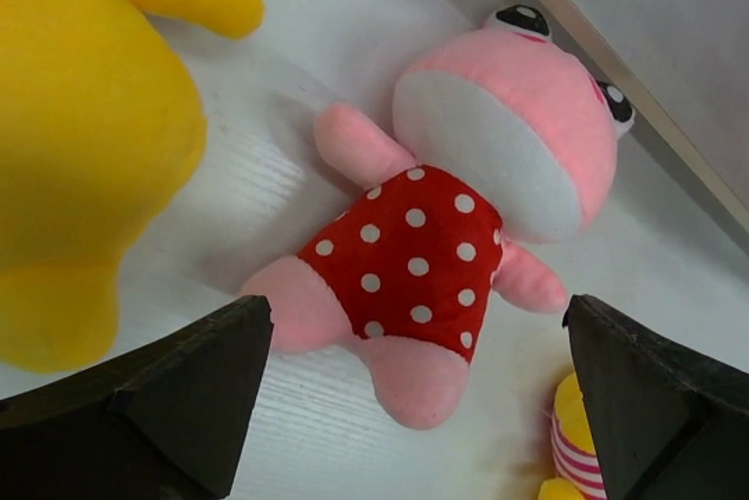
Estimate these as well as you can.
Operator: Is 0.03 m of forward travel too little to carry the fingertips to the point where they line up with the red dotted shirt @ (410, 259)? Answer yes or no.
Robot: Yes.
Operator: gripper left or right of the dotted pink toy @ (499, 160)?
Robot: left
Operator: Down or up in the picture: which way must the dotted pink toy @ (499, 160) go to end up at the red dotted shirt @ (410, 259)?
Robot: down
